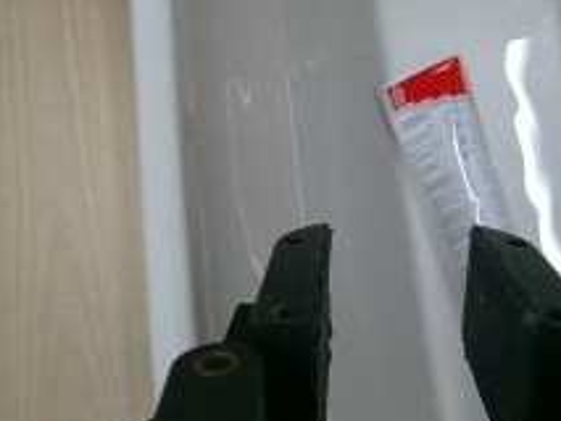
How far are the spot at pixel (393, 161) and the spot at pixel (551, 251) from each other (meters)? Format: JSON -> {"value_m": 0.071}
Would you say the spot at pixel (551, 251) is behind the spot at pixel (272, 27), depth-wise, from the camera's view? Format: JSON -> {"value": false}
What is the distance between the camera and the spot at pixel (420, 59) (meters)? Format: JSON -> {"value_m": 0.233}
